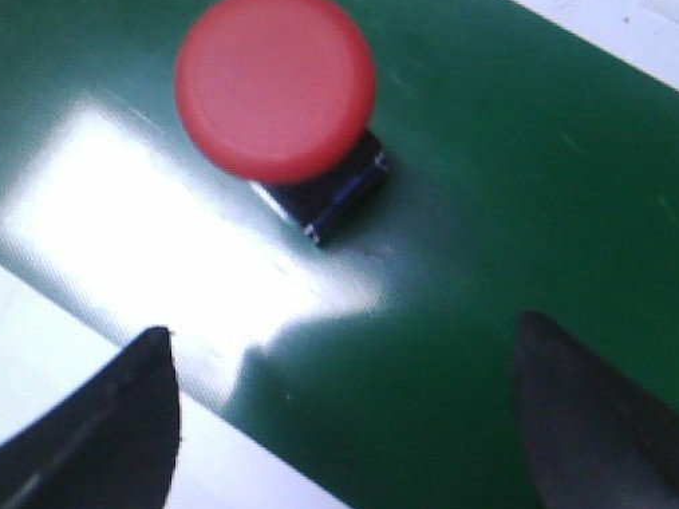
Straight-line distance, gripper fingertips to the red button at (276,73)? Round it.
Answer:
2 inches
